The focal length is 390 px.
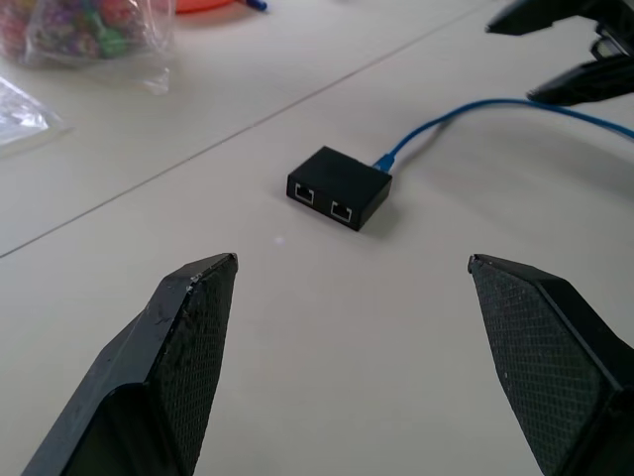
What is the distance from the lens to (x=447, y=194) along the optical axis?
11.10 inches

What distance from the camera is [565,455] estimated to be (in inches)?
2.51

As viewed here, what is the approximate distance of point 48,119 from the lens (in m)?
0.290

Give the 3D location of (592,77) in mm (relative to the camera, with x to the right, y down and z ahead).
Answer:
(189, -111, 264)

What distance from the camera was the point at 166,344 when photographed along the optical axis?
0.061 meters

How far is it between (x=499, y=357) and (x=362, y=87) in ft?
1.110

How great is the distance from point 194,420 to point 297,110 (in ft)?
0.994

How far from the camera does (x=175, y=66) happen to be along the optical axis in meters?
0.364

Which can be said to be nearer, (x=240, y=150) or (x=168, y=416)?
(x=168, y=416)

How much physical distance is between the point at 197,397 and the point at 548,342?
64 mm

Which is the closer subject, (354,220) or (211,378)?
(211,378)

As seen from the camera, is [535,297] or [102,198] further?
[102,198]

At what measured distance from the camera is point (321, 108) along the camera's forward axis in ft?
1.123

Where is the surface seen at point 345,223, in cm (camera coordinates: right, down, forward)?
(1.8, -1.0, 25.0)

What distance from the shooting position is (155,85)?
1.113 feet

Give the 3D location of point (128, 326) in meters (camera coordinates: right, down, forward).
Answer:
(-0.032, 0.015, 0.066)

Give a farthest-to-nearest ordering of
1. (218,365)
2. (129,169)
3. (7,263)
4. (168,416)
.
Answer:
(129,169) → (7,263) → (218,365) → (168,416)

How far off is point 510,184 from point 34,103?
374mm

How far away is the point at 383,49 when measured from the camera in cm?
44.7

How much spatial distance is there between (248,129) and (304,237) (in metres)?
0.122

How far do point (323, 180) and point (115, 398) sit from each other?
20.7cm

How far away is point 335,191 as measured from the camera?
0.245 m

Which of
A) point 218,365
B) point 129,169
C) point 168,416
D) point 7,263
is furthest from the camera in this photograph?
point 129,169
